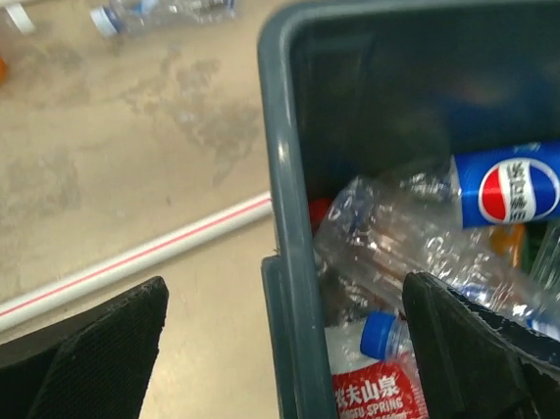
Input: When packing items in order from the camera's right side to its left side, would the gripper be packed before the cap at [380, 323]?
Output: No
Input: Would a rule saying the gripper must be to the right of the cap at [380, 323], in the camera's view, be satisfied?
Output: No
